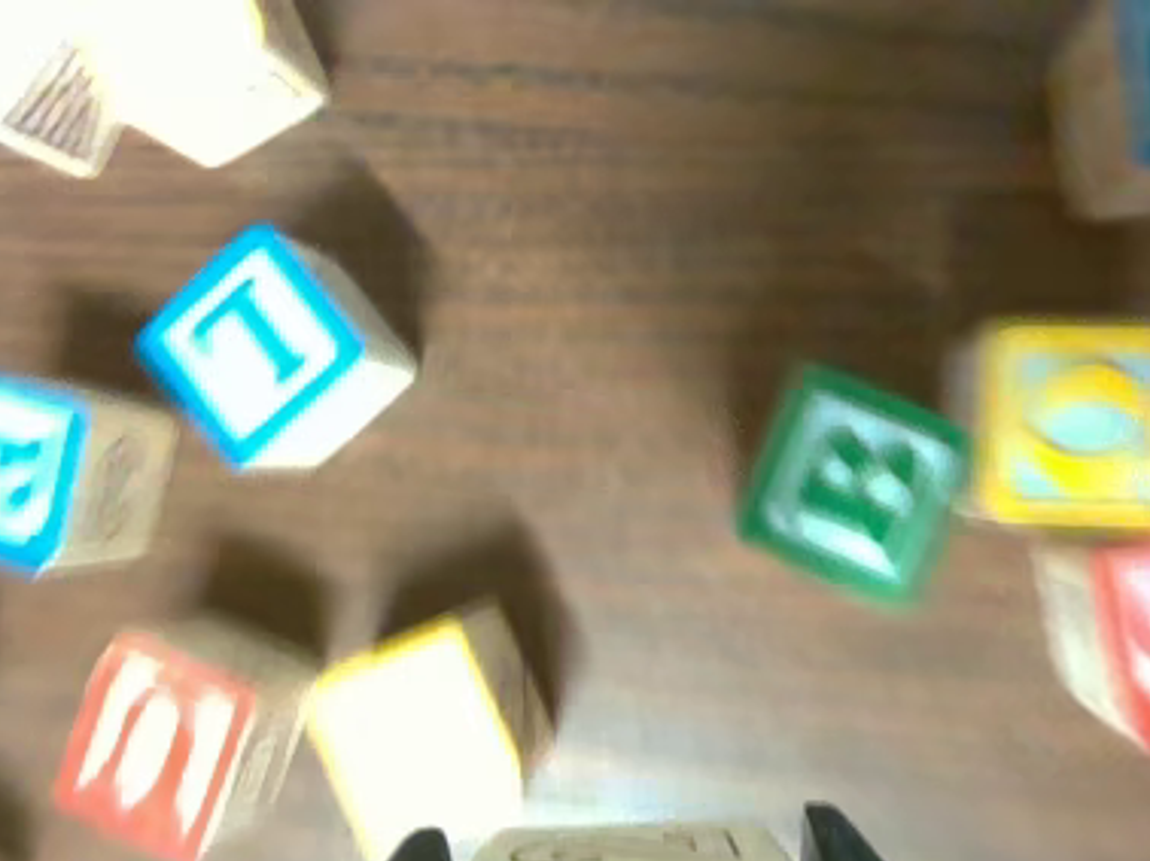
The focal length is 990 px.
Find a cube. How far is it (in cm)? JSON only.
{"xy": [44, 457], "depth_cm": 17.4}
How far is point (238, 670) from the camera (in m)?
0.18
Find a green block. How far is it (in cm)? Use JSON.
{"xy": [862, 460], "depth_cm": 15.5}
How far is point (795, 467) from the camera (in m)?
0.16
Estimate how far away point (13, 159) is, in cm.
20.3
